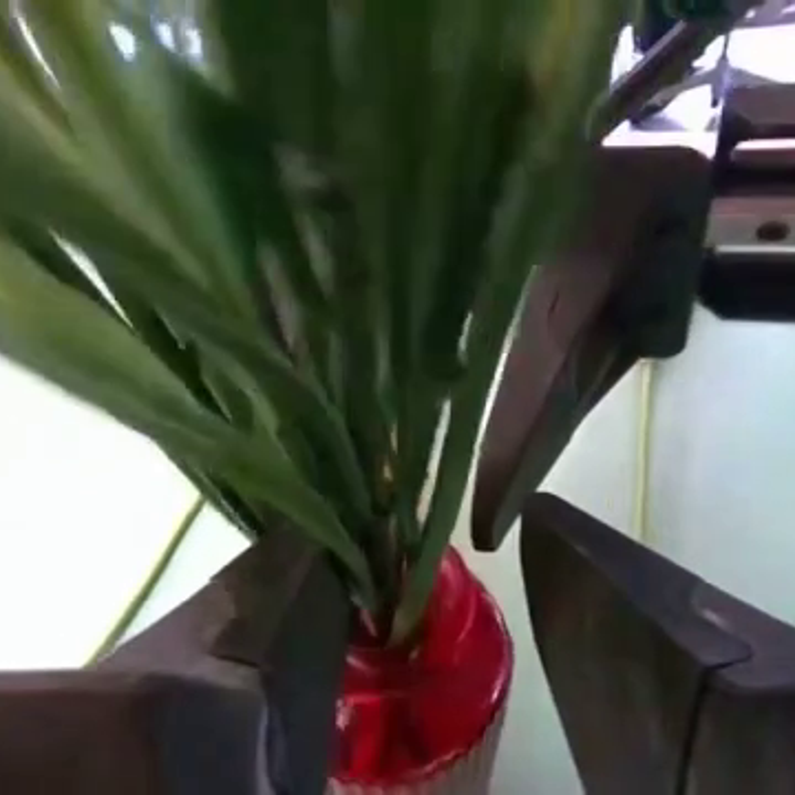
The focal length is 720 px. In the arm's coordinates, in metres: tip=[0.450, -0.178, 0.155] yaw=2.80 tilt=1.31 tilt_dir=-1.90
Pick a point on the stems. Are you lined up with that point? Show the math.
Stems: pixel (385, 442)
Going straight down, the gripper lands at: (435, 588)
Error right in the picture: about -0.007 m
Error up in the picture: about -0.010 m, after correcting for the viewing angle (in raw pixels, the point is above the landing spot)
Picture right, in the arm's axes = (cos(yaw), sin(yaw)) = (cos(2.80), sin(2.80)) = (-0.942, 0.335)
Picture up, in the arm's axes = (-sin(yaw), cos(yaw)) = (-0.335, -0.942)
Move = error right * picture right + error up * picture up = -0.007 * (-0.942, 0.335) + (-0.010) * (-0.335, -0.942) = (0.010, 0.007) m
Goal = tip + move = (0.450, -0.178) + (0.010, 0.007) = (0.460, -0.171) m
Distance to move = sqrt(0.010^2 + 0.007^2) = 0.012 m
Lined up (within 0.02 m)? 0.012 < 0.02, so yes
